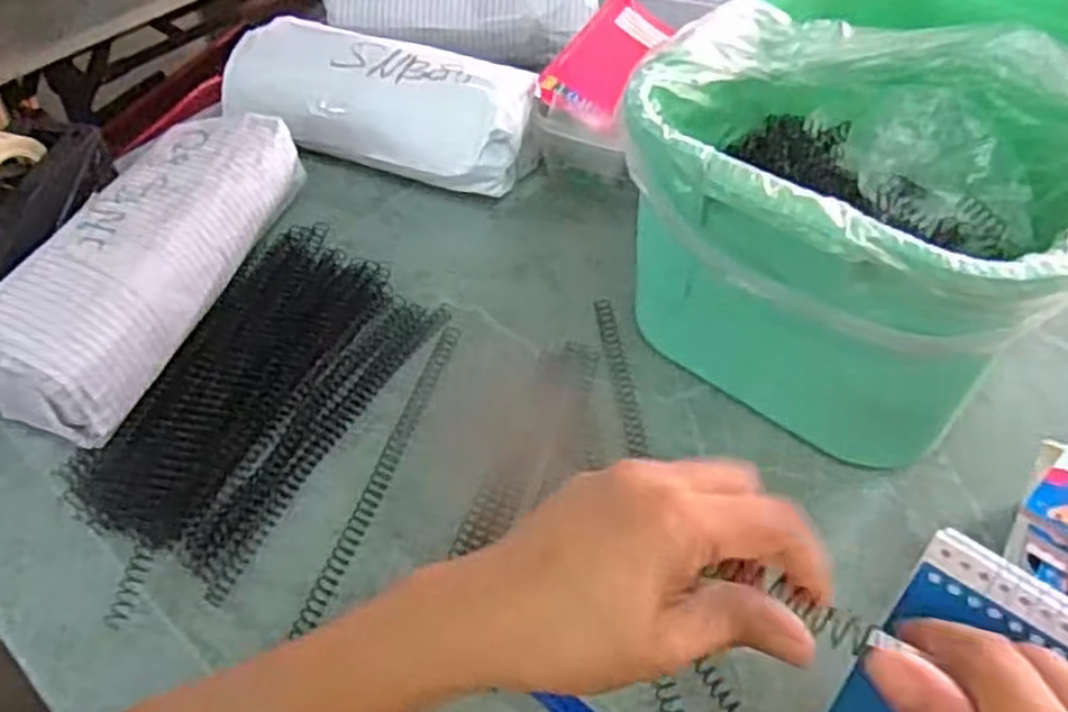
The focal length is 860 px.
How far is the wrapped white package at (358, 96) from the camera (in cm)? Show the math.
Opposite edges: (224, 66), (536, 145)
True size ≈ 26.8 cm
Size in pixels = √((536 − 224)² + (145 − 66)²) = 322 px
Distance = focal length × true size / size in pixels = 860 × 26.8 / 322 = 71.6 cm
